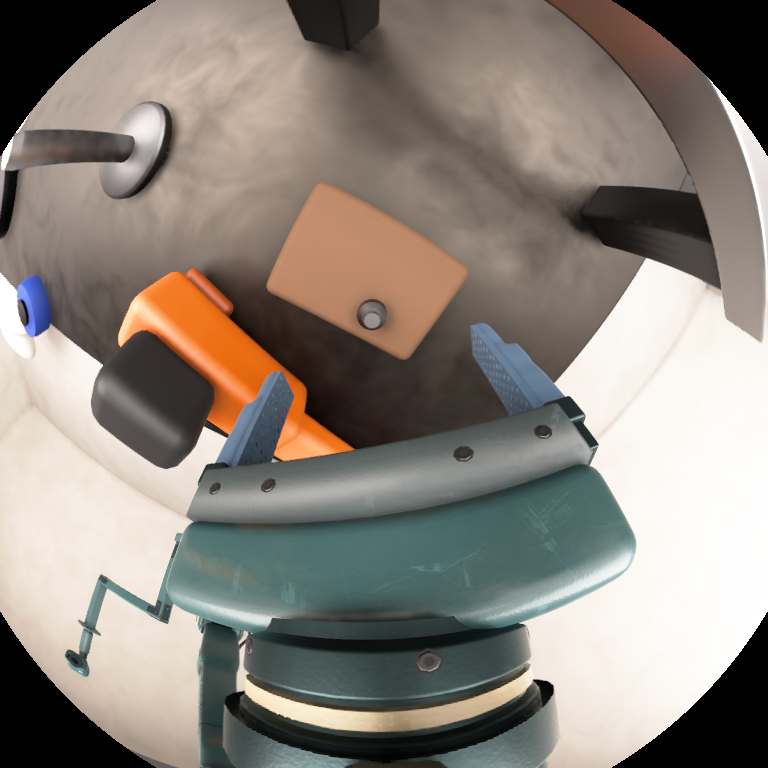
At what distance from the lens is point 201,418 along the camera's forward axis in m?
0.141

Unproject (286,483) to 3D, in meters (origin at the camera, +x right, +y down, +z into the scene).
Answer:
(-0.025, 0.026, 0.063)

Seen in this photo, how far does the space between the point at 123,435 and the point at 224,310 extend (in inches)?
5.49

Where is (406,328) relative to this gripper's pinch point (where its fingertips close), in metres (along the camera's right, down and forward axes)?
(0.023, -0.033, 0.065)

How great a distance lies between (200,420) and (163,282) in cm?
11.4

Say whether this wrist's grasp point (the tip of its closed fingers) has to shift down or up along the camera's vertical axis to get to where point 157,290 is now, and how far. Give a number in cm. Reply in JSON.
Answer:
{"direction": "up", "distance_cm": 5.5}

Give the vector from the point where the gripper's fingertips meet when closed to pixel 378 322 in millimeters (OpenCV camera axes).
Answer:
(0, -33, 42)

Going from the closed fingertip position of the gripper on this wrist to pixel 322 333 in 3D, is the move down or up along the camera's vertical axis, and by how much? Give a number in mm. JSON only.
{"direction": "up", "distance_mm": 34}

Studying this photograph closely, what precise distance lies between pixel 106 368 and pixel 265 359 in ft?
0.460

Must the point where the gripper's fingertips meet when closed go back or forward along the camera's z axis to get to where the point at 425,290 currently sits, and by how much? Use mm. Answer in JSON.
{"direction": "forward", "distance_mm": 47}

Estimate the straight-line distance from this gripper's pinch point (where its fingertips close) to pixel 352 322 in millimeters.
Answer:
74

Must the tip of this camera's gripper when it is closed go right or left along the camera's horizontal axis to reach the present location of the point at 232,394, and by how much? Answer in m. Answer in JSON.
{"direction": "left", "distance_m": 0.109}

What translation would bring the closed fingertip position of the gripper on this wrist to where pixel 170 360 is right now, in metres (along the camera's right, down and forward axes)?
(-0.131, -0.002, -0.019)

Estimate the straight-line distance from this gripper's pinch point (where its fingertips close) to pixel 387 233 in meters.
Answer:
0.099

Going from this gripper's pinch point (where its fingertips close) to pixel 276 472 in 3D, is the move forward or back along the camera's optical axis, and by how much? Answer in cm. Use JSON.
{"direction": "back", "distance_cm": 8.5}

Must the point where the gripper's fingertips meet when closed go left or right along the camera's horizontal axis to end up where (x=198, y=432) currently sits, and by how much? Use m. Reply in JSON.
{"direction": "left", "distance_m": 0.110}

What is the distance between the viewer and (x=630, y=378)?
1.334 meters

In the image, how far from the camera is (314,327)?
0.236m

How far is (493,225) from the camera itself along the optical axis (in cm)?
18.8

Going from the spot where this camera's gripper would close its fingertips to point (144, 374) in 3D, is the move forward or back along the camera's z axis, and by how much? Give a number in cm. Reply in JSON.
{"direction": "back", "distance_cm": 4.1}
